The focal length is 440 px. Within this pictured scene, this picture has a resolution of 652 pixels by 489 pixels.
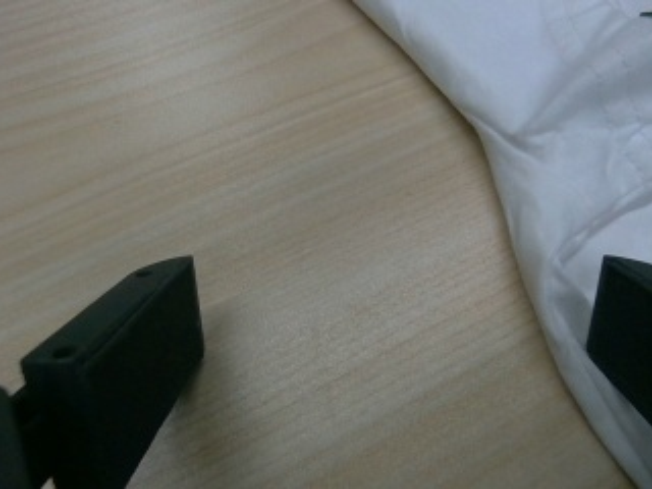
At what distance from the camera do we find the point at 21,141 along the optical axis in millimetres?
133

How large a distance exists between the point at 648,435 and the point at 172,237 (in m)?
0.114

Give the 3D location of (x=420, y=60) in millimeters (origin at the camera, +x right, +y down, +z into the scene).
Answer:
(30, -59, 139)

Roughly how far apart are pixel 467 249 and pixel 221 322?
63mm

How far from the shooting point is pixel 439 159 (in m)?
0.124

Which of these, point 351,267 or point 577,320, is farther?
point 351,267

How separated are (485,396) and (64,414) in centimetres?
7.8

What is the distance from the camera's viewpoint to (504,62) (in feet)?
0.428

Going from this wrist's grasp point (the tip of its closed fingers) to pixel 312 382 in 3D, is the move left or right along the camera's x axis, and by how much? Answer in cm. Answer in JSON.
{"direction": "left", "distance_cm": 2.1}

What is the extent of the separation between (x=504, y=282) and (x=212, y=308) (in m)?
0.071

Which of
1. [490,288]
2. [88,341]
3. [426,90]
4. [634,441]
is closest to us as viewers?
[88,341]

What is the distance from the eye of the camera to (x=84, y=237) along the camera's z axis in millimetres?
117

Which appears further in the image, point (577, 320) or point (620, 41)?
point (620, 41)

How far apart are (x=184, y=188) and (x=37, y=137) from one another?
0.161ft

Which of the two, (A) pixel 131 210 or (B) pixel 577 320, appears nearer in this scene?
(B) pixel 577 320

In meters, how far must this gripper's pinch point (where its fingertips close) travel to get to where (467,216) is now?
0.024

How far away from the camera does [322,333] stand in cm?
10.3

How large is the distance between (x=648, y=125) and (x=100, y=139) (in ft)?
0.520

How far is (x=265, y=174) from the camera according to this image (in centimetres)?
12.5

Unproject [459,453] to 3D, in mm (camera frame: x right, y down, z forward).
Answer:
(28, 43, 89)

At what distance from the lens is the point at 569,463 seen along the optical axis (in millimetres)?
87

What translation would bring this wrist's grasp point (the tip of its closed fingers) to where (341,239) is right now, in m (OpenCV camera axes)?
(-0.014, -0.008, 0.002)

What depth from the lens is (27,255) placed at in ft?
0.378

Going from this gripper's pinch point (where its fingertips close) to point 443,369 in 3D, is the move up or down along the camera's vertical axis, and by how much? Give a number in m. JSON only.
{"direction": "down", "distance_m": 0.022}

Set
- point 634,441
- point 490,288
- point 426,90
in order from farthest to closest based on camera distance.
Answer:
point 426,90
point 490,288
point 634,441

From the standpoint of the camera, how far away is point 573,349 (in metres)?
0.092

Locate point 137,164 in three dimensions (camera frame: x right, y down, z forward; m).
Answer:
(-0.053, -0.023, 0.128)
